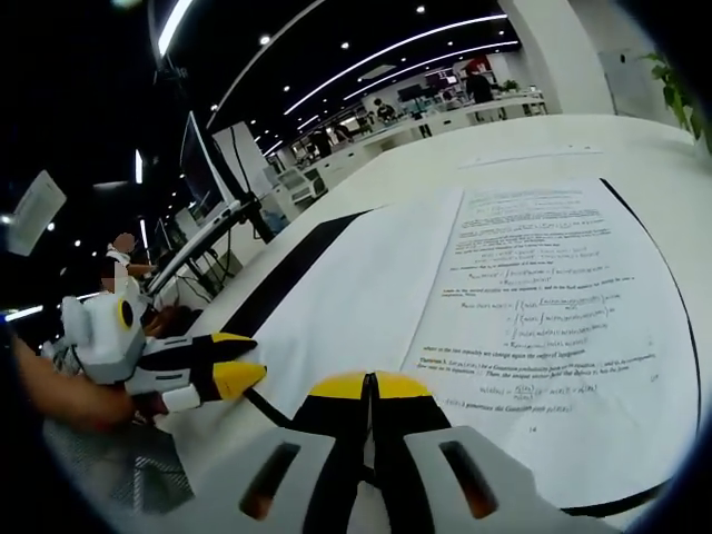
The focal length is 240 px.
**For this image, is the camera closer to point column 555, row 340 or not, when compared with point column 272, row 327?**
yes

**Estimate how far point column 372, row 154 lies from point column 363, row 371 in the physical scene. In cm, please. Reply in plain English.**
~268.1 cm

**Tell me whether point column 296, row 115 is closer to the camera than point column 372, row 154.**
no

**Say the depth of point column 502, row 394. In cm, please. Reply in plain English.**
I'd estimate 8.0 cm.

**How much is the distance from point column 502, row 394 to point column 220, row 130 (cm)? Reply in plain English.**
~540.4 cm

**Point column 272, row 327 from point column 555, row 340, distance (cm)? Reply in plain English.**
~24.0 cm

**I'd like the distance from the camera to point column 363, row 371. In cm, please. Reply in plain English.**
About 13.0 cm from the camera.

